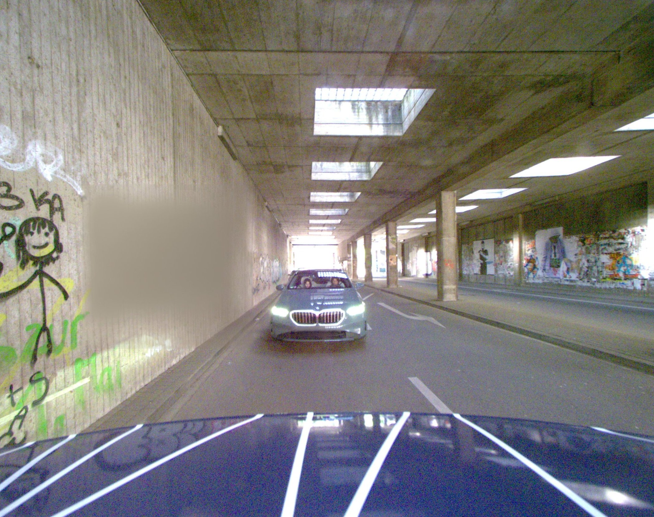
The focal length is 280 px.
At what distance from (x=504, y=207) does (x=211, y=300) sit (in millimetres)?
18317

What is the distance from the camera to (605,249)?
44.6 feet

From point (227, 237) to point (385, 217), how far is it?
12839mm

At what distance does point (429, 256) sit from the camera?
105 feet

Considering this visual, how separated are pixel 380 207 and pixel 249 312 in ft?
31.6

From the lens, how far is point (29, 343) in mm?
2005

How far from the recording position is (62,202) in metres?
2.38

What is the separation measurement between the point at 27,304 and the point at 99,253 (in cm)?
88

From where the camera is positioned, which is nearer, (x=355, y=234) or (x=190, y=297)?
(x=190, y=297)

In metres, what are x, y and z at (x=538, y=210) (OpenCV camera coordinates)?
(11.93, -2.67, 17.05)

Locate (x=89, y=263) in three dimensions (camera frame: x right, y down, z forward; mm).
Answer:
(-2333, 49, 2648)

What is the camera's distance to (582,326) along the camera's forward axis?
7.43 metres

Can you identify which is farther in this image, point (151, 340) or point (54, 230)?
point (151, 340)

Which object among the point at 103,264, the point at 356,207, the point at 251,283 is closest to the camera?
the point at 103,264

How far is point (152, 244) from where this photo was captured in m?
3.80

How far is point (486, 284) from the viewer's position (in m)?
21.5

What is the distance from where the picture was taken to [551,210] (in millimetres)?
16362

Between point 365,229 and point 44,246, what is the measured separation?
23.5 m

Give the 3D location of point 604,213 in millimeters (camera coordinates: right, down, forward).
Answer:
(12351, -1973, 13623)

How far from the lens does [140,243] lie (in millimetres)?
3499

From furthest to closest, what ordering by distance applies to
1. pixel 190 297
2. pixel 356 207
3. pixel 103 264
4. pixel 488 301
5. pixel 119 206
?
1. pixel 356 207
2. pixel 488 301
3. pixel 190 297
4. pixel 119 206
5. pixel 103 264

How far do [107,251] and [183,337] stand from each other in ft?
7.27

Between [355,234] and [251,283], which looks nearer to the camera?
[251,283]
